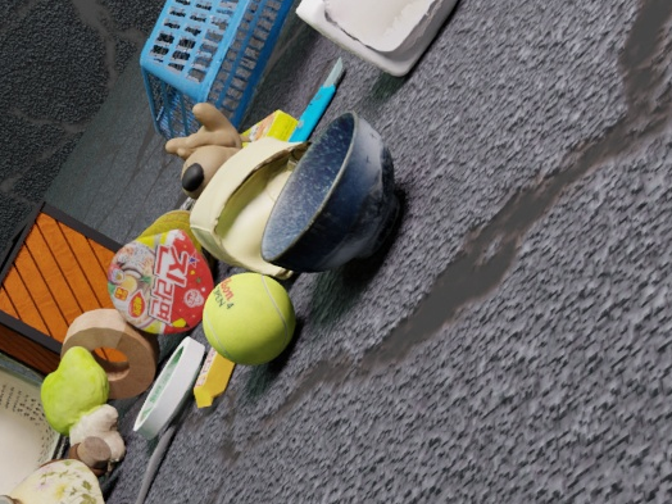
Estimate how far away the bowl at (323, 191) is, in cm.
77.7
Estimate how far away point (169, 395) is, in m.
1.00
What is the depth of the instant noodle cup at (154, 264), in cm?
113.3
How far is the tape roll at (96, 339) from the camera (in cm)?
114.5
